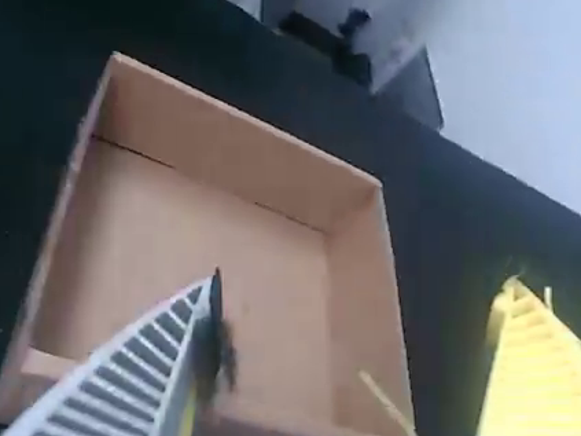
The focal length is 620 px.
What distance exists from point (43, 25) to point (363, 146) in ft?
0.771

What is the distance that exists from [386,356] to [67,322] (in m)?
0.145

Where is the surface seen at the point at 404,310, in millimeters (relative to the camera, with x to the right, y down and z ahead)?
(71, 57, 389)

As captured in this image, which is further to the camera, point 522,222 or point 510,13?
point 510,13

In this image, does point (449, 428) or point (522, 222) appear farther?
point (522, 222)

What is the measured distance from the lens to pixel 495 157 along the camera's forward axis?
1.046 m

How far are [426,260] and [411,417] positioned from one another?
0.578ft

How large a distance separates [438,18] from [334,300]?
110.1 centimetres

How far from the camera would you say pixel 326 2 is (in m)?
1.378

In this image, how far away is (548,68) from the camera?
1000mm

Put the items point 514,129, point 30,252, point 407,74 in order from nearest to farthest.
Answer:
1. point 30,252
2. point 514,129
3. point 407,74

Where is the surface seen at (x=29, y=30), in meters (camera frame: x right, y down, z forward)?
(-0.147, -0.105, 0.351)

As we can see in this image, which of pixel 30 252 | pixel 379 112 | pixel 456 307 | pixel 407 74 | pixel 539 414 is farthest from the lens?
pixel 407 74

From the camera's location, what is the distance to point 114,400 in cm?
9.4

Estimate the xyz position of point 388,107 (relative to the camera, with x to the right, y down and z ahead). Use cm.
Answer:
(8.3, -9.4, 53.1)

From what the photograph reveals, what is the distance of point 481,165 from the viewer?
560 mm

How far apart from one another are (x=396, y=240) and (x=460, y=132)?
2.542 feet

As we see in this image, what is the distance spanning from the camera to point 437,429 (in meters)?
0.346

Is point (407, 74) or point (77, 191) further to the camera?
point (407, 74)

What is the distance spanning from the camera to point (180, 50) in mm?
417

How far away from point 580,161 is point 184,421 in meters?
0.910

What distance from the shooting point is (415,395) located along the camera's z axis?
351 mm

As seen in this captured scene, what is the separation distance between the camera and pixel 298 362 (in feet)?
1.052
